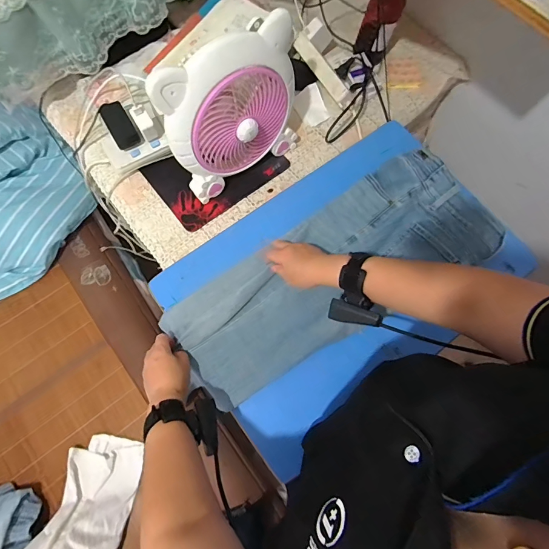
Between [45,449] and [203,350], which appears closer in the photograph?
[203,350]

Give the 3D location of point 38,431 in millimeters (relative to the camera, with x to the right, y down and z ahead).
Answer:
(-561, 374, 841)

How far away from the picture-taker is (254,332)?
1.885ft

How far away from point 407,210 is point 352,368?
0.29 m

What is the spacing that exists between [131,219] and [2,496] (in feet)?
2.13

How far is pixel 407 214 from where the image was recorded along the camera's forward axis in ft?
2.05

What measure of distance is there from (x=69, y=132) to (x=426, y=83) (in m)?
0.76

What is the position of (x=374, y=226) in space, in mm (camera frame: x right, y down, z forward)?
(171, -83, 608)

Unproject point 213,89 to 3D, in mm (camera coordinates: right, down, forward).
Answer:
(-86, -263, 502)

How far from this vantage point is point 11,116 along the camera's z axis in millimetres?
876

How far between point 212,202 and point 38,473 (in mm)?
744

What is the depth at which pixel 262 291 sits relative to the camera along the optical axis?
1.947 ft

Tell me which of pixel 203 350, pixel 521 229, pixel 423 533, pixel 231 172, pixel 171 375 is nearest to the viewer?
pixel 423 533

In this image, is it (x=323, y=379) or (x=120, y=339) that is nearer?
(x=323, y=379)

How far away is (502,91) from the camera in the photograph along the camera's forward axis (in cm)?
78.0

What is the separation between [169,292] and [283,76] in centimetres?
40.5

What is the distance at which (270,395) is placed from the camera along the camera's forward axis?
560 mm

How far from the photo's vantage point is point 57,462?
819 millimetres

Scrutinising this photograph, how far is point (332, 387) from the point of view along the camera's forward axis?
1.836 feet

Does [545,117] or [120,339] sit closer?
[545,117]

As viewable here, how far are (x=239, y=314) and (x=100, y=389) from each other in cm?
51.2

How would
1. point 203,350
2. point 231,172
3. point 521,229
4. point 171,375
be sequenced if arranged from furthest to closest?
point 521,229, point 231,172, point 203,350, point 171,375

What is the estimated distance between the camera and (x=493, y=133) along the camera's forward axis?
828 mm
